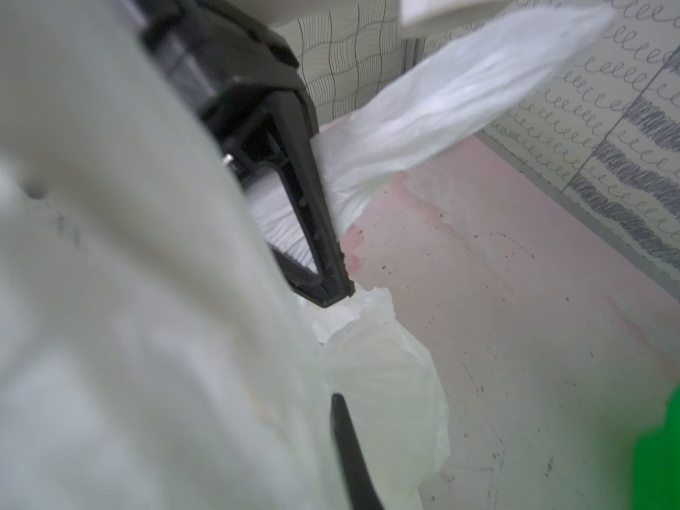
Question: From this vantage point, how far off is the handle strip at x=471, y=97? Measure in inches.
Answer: 3.2in

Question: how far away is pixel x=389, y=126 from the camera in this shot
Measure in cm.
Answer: 9.2cm

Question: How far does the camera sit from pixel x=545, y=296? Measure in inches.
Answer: 15.1in

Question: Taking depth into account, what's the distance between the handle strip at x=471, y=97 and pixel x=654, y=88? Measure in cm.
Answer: 42.2cm

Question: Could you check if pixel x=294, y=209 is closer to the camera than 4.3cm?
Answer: no

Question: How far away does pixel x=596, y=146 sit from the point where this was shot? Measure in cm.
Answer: 40.9cm

